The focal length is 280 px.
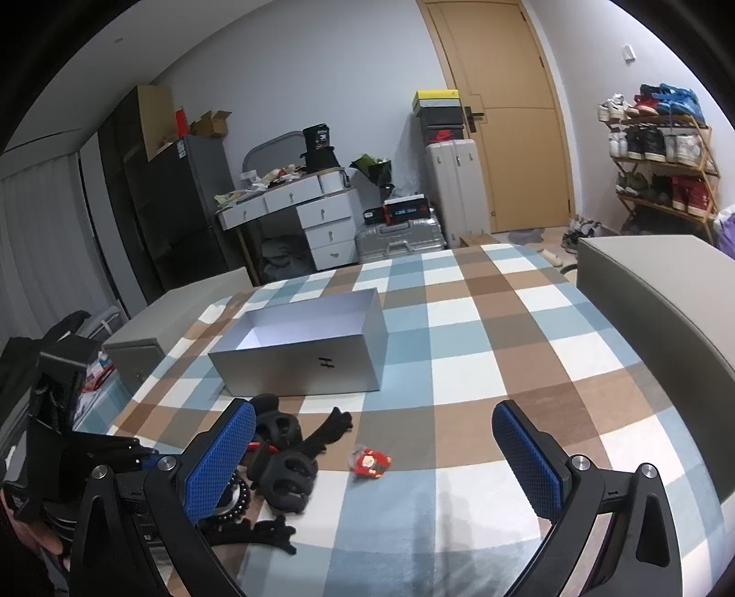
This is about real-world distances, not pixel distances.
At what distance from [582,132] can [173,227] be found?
327.8cm

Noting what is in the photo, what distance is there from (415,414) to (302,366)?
11.2cm

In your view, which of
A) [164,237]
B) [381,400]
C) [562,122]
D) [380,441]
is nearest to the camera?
[380,441]

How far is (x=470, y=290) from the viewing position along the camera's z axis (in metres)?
0.393

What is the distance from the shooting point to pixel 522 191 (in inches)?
72.74

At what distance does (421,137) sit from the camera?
5.702 feet

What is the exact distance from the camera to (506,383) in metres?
0.226

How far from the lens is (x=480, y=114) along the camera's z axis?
1.586 meters

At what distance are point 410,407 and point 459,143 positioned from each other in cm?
158.8

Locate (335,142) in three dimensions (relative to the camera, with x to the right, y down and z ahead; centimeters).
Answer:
(-30.0, -132.1, 180.8)

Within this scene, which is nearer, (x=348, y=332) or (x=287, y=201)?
(x=348, y=332)

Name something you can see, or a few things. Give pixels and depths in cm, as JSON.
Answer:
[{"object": "black box", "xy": [317, 136], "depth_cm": 145.1}]

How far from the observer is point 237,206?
1.676m

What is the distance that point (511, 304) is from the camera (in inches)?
13.09

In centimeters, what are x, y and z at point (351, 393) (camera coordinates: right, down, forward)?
(-2.4, 7.1, 26.7)

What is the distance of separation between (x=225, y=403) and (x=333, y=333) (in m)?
0.161

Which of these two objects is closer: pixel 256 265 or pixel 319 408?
pixel 319 408

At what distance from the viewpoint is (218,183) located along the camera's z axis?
5.920 feet
